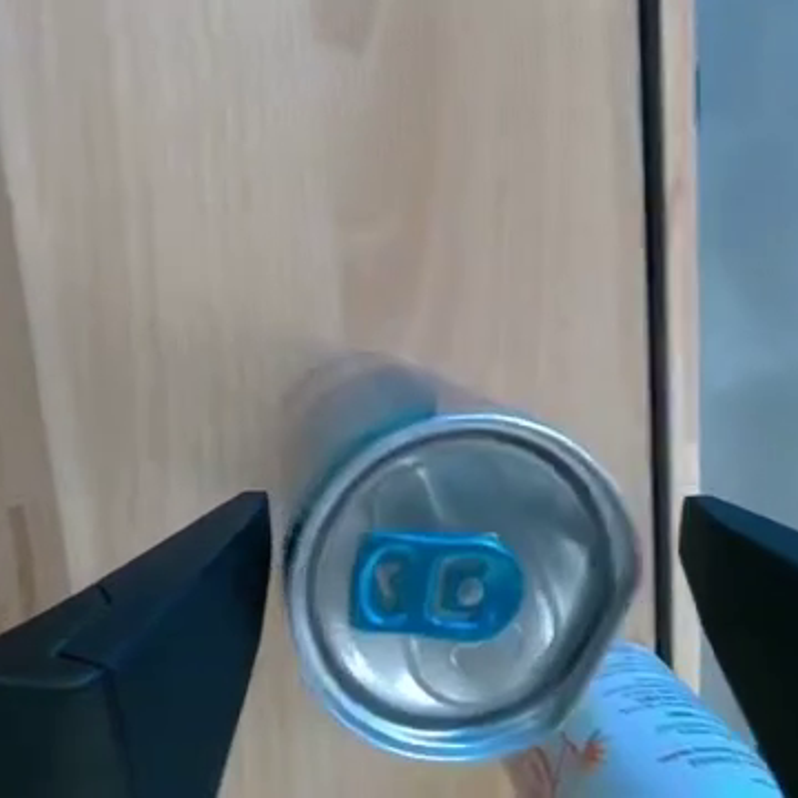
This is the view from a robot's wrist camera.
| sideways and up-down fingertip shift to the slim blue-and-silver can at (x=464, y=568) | 5 millimetres to the left, 7 millimetres down |
